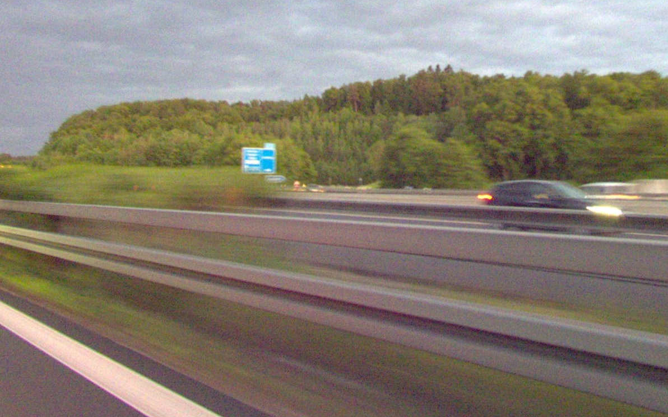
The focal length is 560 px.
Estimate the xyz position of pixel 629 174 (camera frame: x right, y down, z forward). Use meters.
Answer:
(28.64, -3.11, 50.98)

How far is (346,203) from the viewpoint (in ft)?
27.0

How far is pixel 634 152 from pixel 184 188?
172ft

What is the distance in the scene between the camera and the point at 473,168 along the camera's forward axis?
222 ft

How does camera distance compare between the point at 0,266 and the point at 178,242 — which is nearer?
the point at 178,242

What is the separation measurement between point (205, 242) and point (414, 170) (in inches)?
2603

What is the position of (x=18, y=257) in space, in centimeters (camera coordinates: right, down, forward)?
(-587, 86, 1147)

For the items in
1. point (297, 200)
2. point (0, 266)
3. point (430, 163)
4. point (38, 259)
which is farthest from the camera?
point (430, 163)

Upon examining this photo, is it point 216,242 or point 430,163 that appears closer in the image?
point 216,242

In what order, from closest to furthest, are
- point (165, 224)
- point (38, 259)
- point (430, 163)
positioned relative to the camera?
point (165, 224) < point (38, 259) < point (430, 163)

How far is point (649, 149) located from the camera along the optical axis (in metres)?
49.5

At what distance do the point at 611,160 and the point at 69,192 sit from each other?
178ft

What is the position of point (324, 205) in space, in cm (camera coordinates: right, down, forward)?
(-12, -6, 860)

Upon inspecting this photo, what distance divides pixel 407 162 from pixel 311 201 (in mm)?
67684

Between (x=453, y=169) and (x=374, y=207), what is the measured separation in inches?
2482

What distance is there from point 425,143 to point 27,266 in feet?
227

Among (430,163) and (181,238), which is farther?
(430,163)

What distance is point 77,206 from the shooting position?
8.25 metres

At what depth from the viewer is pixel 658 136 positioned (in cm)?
4951

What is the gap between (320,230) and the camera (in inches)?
332

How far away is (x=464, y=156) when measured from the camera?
229 feet

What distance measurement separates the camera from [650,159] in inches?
2045

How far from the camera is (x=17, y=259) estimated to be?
1106 cm
